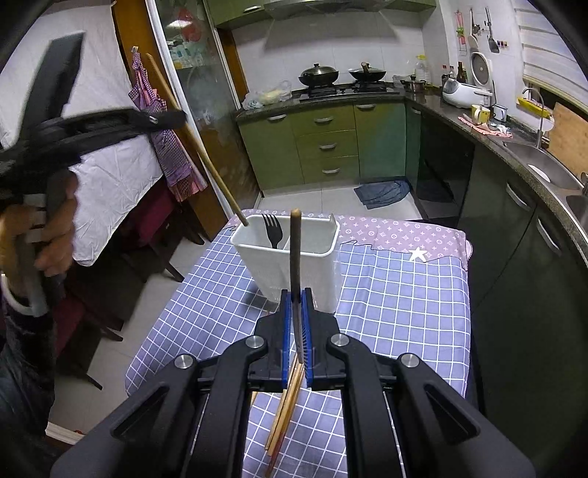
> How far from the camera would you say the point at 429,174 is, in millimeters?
1190
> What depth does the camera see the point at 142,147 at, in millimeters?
1006
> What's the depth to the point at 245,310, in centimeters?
40.6
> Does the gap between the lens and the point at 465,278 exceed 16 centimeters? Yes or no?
Yes
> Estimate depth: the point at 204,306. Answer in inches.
17.0
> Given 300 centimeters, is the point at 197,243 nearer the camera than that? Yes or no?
Yes
